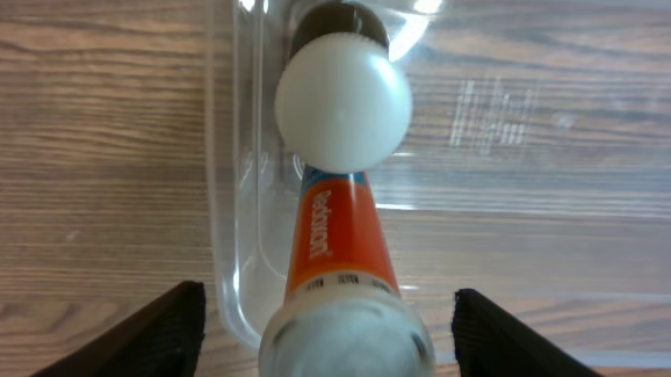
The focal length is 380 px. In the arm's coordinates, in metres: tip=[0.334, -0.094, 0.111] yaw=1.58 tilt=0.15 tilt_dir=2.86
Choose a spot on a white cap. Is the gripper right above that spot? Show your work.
White cap: at (343, 102)
Where the gripper would land: (317, 166)
Gap right in the picture ≈ 0.003 m
Gap up in the picture ≈ 0.051 m
Picture right, in the arm's axes = (cos(yaw), sin(yaw)) = (cos(1.58), sin(1.58)) = (-0.009, 1.000)
Picture up, in the arm's axes = (-sin(yaw), cos(yaw)) = (-1.000, -0.009)
Move = gap right × picture right + gap up × picture up = 0.003 × (-0.009, 1.000) + 0.051 × (-1.000, -0.009) = (-0.051, 0.003) m
New position = tip + move = (0.334, -0.094) + (-0.051, 0.003) = (0.283, -0.091) m
Distance to move = √((-0.051)² + 0.003²) = 0.051 m
Lined up (within 0.02 m)? 0.051 ≥ 0.02, so no
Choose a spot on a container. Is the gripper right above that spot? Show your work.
Container: at (536, 181)
Where the gripper would land: (317, 166)
Gap right in the picture ≈ 0.125 m
Gap up in the picture ≈ -0.009 m
Picture right, in the arm's axes = (cos(yaw), sin(yaw)) = (cos(1.58), sin(1.58)) = (-0.009, 1.000)
Picture up, in the arm's axes = (-sin(yaw), cos(yaw)) = (-1.000, -0.009)
Move = gap right × picture right + gap up × picture up = 0.125 × (-0.009, 1.000) + (-0.009) × (-1.000, -0.009) = (0.008, 0.125) m
New position = tip + move = (0.334, -0.094) + (0.008, 0.125) = (0.342, 0.031) m
Distance to move = √(0.008² + 0.125²) = 0.125 m
Lined up (within 0.02 m)? 0.125 ≥ 0.02, so no
